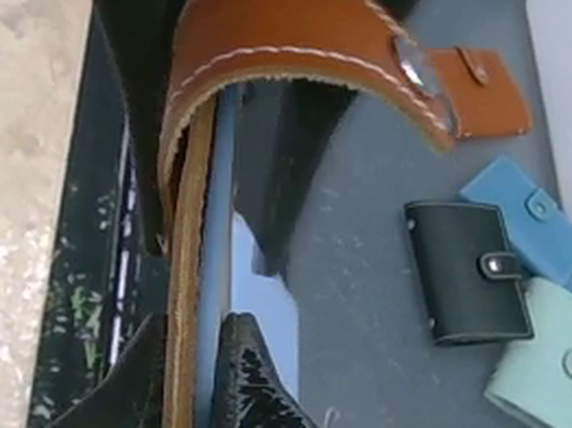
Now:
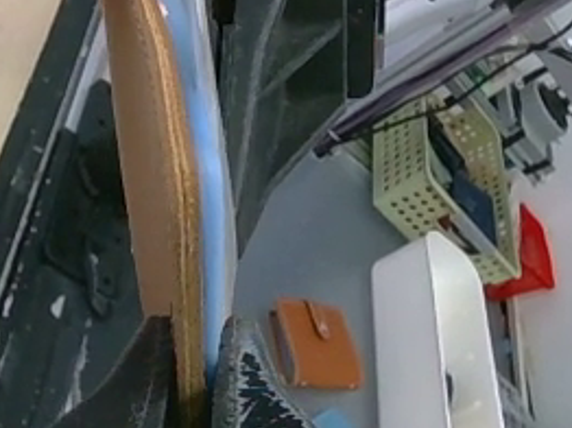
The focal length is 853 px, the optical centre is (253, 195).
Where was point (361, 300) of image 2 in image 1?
[518, 38]
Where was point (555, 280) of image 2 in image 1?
out of view
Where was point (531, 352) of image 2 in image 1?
out of view
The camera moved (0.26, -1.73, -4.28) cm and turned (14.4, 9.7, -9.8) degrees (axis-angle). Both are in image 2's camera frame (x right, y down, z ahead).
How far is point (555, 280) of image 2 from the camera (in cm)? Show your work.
In image 1: out of view, so can't triangulate
Estimated depth ≈ 324.1 cm
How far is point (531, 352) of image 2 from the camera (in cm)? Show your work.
In image 1: out of view, so can't triangulate
Estimated depth ≈ 315.2 cm
